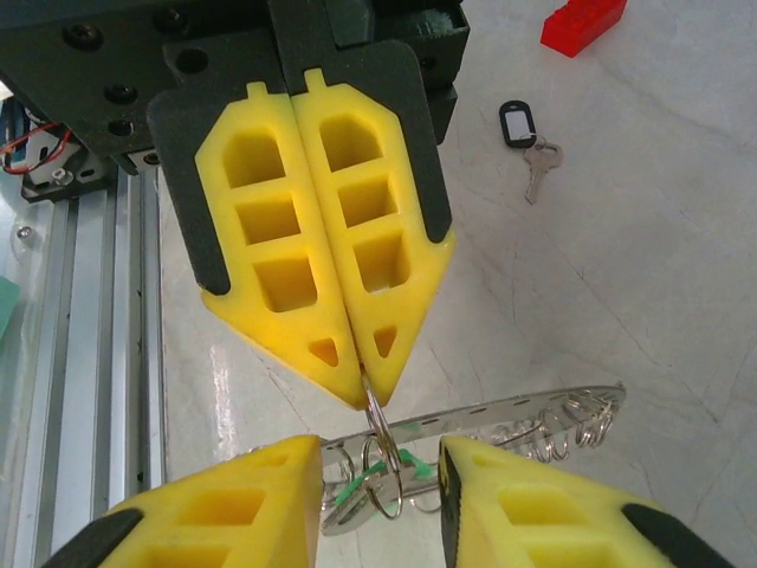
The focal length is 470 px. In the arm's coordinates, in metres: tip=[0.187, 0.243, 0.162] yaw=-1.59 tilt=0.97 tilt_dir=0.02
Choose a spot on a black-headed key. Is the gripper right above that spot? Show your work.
Black-headed key: pixel (528, 140)
Going straight down, the gripper lands at: (399, 510)
Offset right in the image ≈ 0.097 m
Offset up in the image ≈ 0.232 m
Image right, in the arm's axes = (cos(yaw), sin(yaw)) = (cos(-1.59), sin(-1.59)) = (-0.019, -1.000)
Image up, in the arm's axes = (-sin(yaw), cos(yaw)) = (1.000, -0.019)
Move = offset right × image right + offset up × image up = 0.097 × (-0.019, -1.000) + 0.232 × (1.000, -0.019) = (0.230, -0.101) m
New position = tip + move = (0.187, 0.243) + (0.230, -0.101) = (0.417, 0.142) m
Length of the move = √(0.230² + (-0.101)²) = 0.251 m
Lined up (within 0.02 m)? 0.251 ≥ 0.02, so no
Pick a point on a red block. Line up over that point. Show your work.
Red block: pixel (582, 24)
Going straight down, the gripper lands at: (399, 510)
Offset right in the image ≈ 0.150 m
Offset up in the image ≈ 0.329 m
Image right, in the arm's axes = (cos(yaw), sin(yaw)) = (cos(-1.59), sin(-1.59)) = (-0.019, -1.000)
Image up, in the arm's axes = (-sin(yaw), cos(yaw)) = (1.000, -0.019)
Move = offset right × image right + offset up × image up = 0.150 × (-0.019, -1.000) + 0.329 × (1.000, -0.019) = (0.326, -0.156) m
New position = tip + move = (0.187, 0.243) + (0.326, -0.156) = (0.513, 0.087) m
Length of the move = √(0.326² + (-0.156)²) = 0.361 m
Lined up before the move (within 0.02 m)? 0.361 ≥ 0.02, so no
